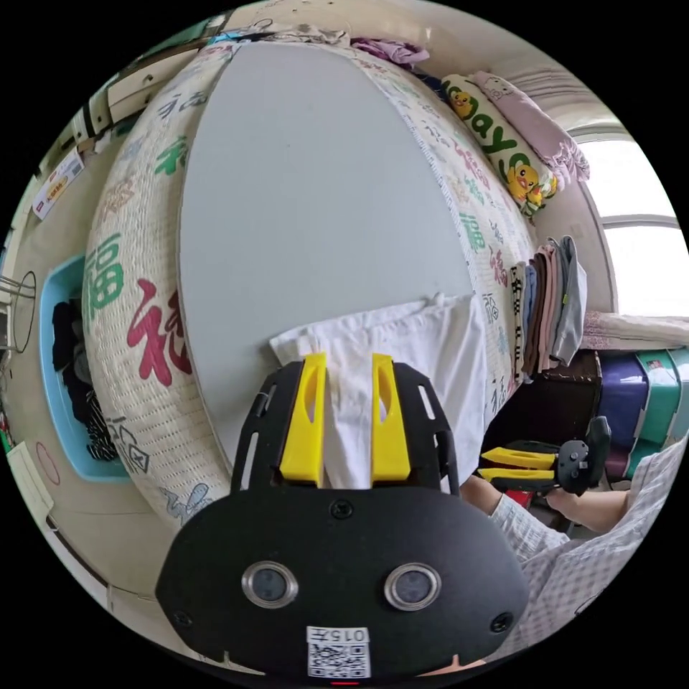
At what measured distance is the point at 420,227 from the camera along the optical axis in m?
0.278

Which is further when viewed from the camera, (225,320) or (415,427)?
(225,320)

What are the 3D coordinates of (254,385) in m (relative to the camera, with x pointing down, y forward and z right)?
(0.032, 0.171, -0.085)

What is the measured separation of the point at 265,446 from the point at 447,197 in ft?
1.708

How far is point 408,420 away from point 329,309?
0.151 metres

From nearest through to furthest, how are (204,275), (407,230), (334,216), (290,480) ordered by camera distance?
(290,480) < (204,275) < (334,216) < (407,230)

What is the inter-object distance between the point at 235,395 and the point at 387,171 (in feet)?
1.260

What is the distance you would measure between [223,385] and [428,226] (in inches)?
14.56

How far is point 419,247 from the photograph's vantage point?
0.273 m

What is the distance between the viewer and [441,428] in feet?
0.242

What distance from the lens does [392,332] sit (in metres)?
0.233

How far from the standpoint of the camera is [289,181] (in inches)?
7.14

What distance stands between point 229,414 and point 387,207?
0.324 metres

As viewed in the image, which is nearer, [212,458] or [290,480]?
[290,480]

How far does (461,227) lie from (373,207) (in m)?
0.255

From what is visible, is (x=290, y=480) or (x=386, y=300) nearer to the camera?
(x=290, y=480)

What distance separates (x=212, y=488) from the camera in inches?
6.03

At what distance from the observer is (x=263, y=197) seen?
0.170 meters

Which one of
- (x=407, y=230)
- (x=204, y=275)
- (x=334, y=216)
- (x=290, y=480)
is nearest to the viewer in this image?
(x=290, y=480)

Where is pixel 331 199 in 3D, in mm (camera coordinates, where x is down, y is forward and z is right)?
(-184, 206, -19)

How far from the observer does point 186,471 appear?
0.469ft

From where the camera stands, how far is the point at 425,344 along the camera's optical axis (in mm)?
254

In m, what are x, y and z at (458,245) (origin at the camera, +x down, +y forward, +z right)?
(-0.206, 0.331, 0.220)
